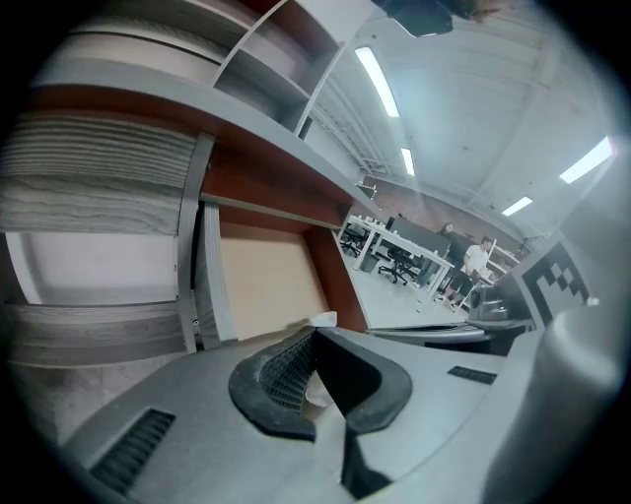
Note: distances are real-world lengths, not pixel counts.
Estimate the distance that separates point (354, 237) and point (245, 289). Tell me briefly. The 3D distance between point (354, 237) and point (245, 289) comes to 322.0 cm.
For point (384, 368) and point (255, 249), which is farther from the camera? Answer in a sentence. Out of point (384, 368) and point (255, 249), the one further from the camera is point (255, 249).
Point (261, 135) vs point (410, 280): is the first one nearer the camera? Yep.
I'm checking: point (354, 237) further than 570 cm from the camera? Nope.
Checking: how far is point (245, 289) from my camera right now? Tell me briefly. Point (245, 289) is at a depth of 15.8 cm.
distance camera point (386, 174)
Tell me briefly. Point (386, 174) lies at roughly 461.4 cm from the camera.
